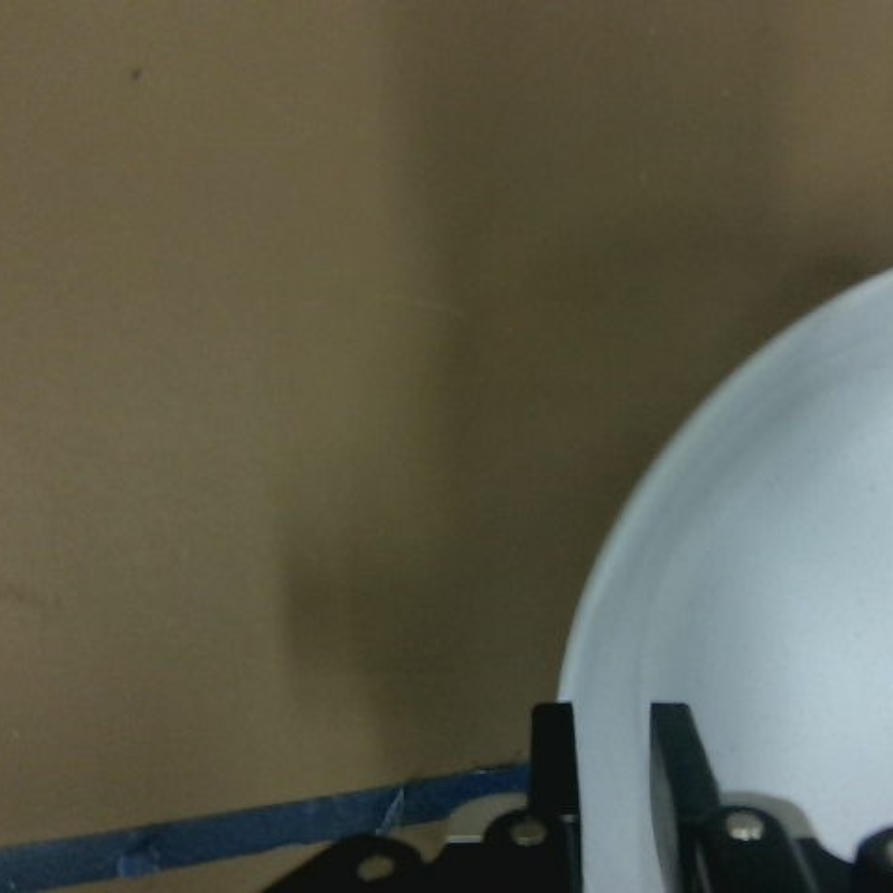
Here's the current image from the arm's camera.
(1) pointing at the plate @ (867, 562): required horizontal and vertical move
Roughly is fine.
Solution: 0.07 metres to the right / 0.02 metres up
(2) What depth would a depth sensor at the camera report for the plate? Roughly is fine.
Solution: ~0.21 metres
